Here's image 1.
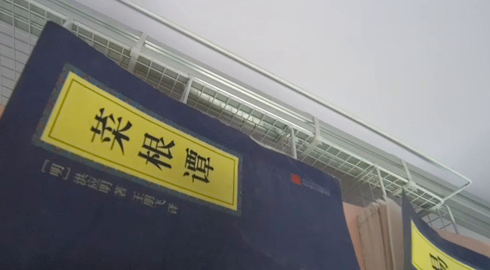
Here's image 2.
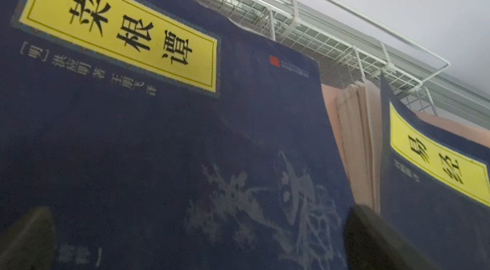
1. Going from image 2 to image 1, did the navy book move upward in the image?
No.
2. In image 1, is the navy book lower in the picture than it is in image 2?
Yes.
